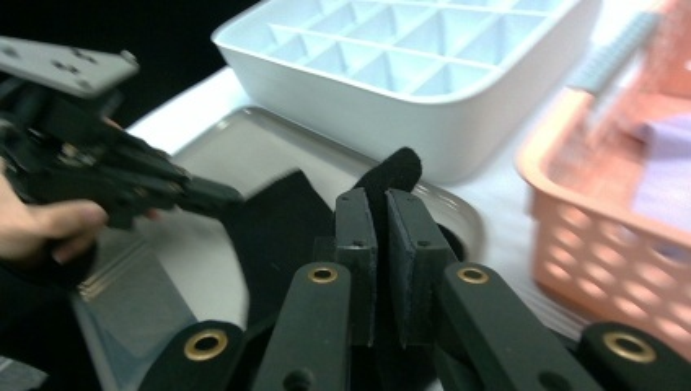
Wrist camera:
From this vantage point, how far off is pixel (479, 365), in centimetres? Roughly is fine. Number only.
5
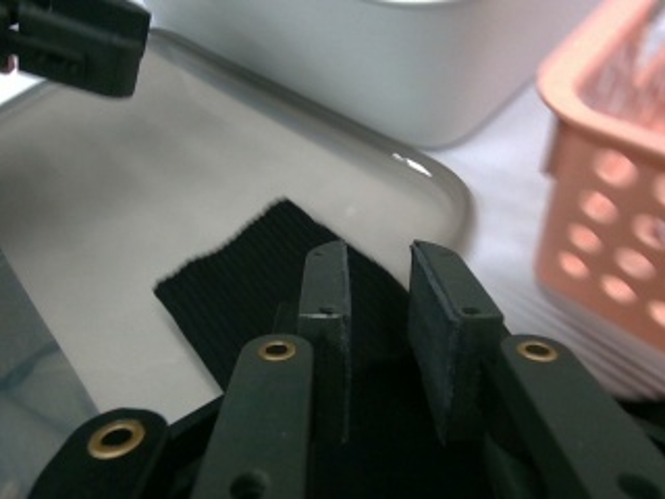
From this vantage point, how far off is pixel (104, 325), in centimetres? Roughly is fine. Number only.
19
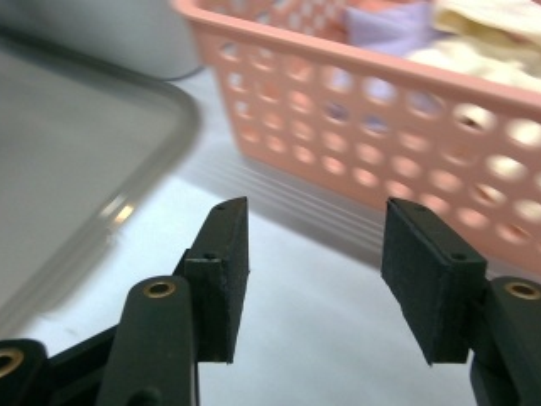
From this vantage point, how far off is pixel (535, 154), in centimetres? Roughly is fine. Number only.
10
